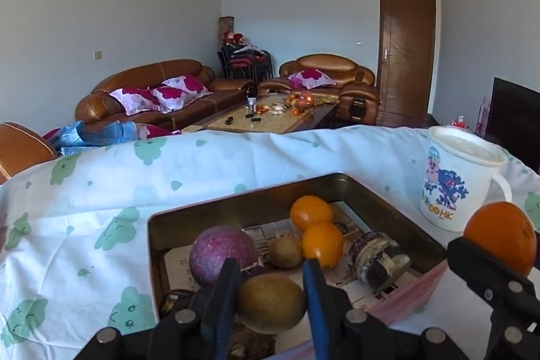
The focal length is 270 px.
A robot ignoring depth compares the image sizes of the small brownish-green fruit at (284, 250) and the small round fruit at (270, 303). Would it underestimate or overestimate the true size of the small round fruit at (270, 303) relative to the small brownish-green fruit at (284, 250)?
Overestimate
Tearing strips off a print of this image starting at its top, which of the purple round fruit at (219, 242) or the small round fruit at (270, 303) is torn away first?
The purple round fruit
